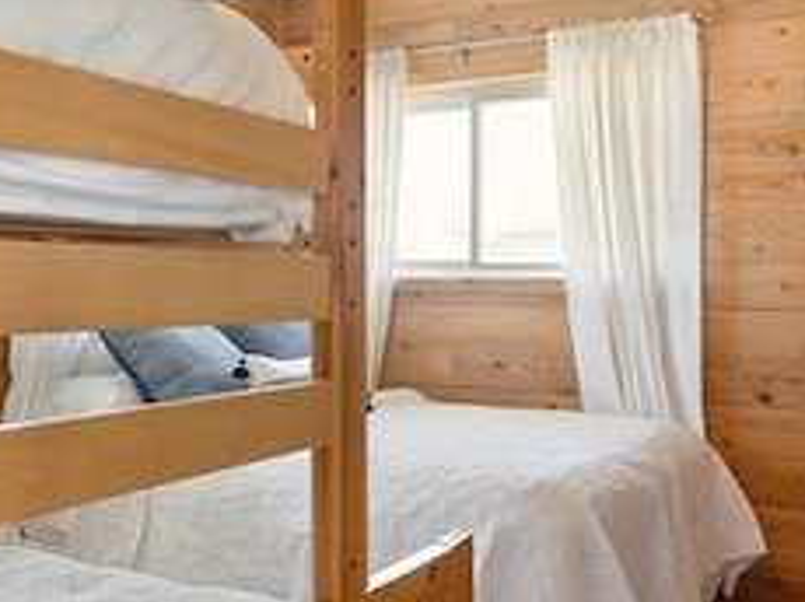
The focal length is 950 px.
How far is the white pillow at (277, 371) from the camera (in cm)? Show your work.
Edges: (242, 367), (312, 367)
Physical size ≈ 23.0 cm
Size in pixels = 312 - 242 = 70 px
Distance from the camera = focal length * physical size / size in pixels = 950 * 23.0 / 70 = 312.1 cm
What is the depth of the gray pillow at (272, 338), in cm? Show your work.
Edges: (220, 331), (313, 331)
Physical size ≈ 35.9 cm
Size in pixels = 313 - 220 = 93 px
Distance from the camera = focal length * physical size / size in pixels = 950 * 35.9 / 93 = 366.7 cm
